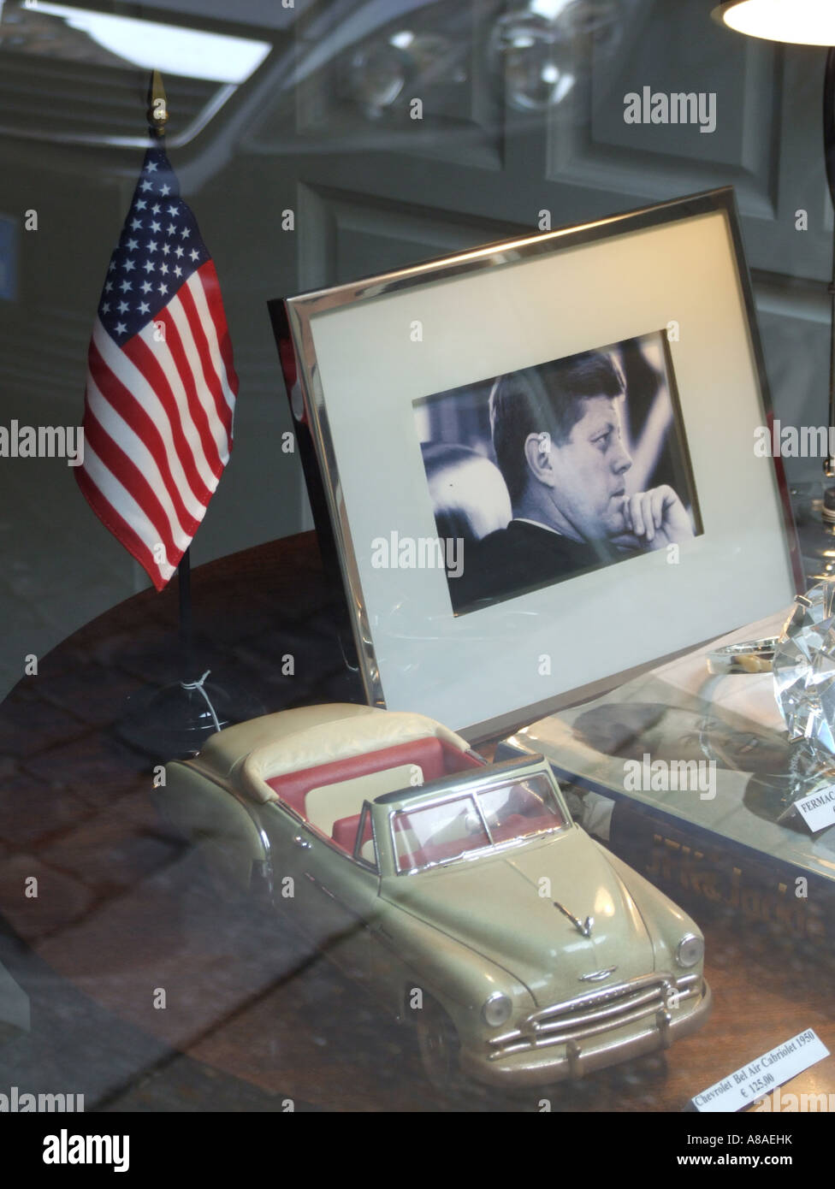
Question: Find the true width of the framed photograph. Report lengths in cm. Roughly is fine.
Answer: about 29 centimeters

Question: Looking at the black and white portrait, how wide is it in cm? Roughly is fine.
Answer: about 15 centimeters

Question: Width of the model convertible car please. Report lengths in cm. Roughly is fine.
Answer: about 12 centimeters

